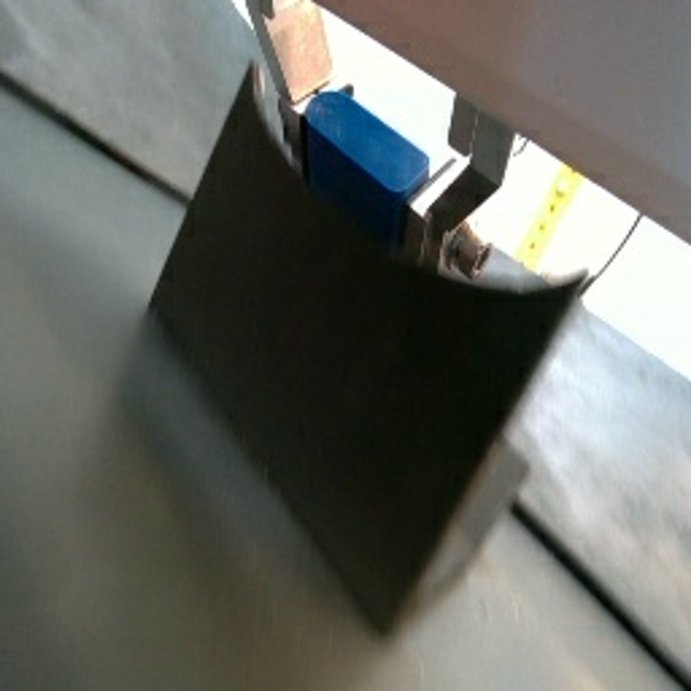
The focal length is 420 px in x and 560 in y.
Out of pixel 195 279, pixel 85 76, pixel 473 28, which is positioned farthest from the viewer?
pixel 85 76

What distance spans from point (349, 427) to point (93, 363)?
2.54 inches

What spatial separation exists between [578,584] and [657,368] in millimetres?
185

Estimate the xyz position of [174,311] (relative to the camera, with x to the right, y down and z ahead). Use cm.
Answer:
(-5.7, -1.0, 14.8)

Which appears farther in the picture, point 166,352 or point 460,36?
point 166,352

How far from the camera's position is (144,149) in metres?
0.341

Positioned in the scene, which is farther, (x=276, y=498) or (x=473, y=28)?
(x=276, y=498)

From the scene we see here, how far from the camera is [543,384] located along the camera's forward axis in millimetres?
346

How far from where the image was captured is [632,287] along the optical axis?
481 millimetres

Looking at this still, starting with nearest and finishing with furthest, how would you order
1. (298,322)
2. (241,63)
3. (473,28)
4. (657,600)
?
(473,28) < (298,322) < (657,600) < (241,63)

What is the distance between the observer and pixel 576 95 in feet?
0.206

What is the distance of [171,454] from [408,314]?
6.1 centimetres

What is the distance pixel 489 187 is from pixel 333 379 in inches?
2.04

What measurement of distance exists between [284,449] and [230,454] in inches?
0.57

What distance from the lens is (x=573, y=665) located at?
0.155 meters

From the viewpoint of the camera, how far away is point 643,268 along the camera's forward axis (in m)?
0.479

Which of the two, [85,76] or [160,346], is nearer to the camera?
[160,346]

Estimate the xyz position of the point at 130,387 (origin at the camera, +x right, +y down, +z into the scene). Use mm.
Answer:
(-52, 7, 106)

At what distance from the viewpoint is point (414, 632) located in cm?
10.4

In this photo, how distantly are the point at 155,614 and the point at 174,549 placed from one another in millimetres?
13

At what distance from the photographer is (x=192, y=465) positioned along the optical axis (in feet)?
0.322

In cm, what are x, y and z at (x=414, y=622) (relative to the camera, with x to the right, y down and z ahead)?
(2.0, 5.3, 10.8)

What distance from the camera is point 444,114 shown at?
60.3 cm
